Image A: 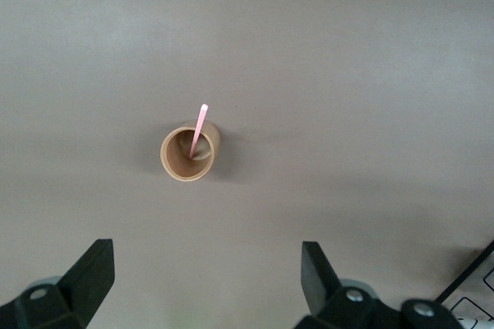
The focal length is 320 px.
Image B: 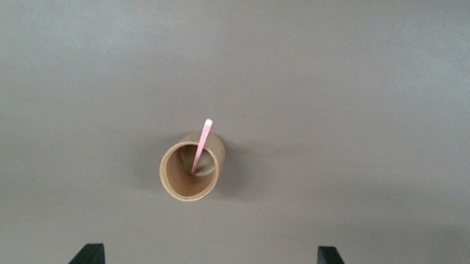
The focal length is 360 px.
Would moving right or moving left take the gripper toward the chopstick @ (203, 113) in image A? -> left
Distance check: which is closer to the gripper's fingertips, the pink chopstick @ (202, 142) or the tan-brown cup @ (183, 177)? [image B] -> pink chopstick
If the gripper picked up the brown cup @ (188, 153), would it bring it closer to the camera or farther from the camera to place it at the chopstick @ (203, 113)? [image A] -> closer
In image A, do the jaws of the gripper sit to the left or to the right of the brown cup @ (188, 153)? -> right
